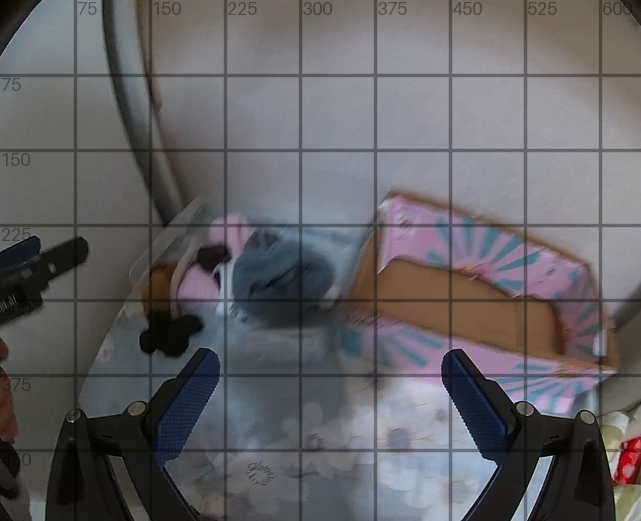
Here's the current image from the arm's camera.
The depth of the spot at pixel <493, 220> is 27.1 cm.
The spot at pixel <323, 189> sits 34.4 cm from the camera.
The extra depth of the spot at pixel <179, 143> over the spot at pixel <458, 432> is 14.6 cm.
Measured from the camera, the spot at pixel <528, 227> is 25.1 cm away.
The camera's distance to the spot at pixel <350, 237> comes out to 38.9 cm.
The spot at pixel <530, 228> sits 25.1 cm from the camera.
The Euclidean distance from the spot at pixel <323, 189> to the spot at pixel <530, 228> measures 27.8 cm.
